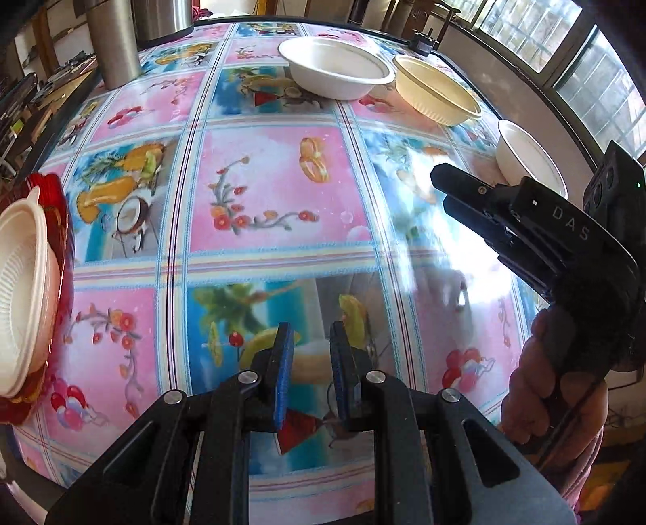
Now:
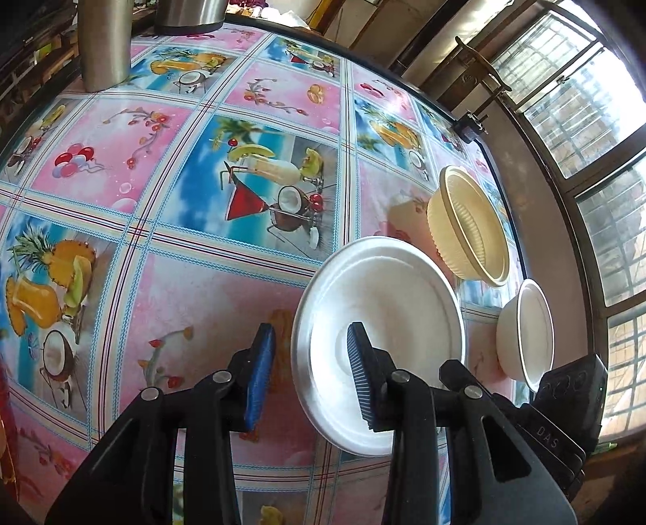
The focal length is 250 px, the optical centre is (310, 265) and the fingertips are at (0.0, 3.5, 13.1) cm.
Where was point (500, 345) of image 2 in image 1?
[505, 173]
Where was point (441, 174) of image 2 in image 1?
[394, 60]
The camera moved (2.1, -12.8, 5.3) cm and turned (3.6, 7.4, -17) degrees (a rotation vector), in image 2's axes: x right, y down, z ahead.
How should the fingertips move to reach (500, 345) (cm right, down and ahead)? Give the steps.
Match in image 1: (505, 173)
Lens distortion: too large to triangulate
Depth by eye: about 22.8 cm
Right of the camera: about 23.3 cm
Down from the camera: about 9.8 cm
From the fingertips = (right, down, depth) - fingertips = (23.3, 9.8, 22.8) - (0.0, 3.5, 13.1) = (23.3, 6.3, 9.7) cm
If I closed now, would that point be between the fingertips? no
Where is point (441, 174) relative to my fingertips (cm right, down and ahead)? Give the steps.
Match in image 1: (394, 60)
Lens distortion: too large to triangulate
Depth by eye: about 21.0 cm
Right of the camera: about 13.0 cm
Down from the camera: about -9.0 cm
From the fingertips = (right, down, depth) - fingertips = (13.0, -9.0, 21.0) - (0.0, 3.5, 13.1) = (13.0, -12.5, 7.9) cm
If I closed now, would that point be between the fingertips? no
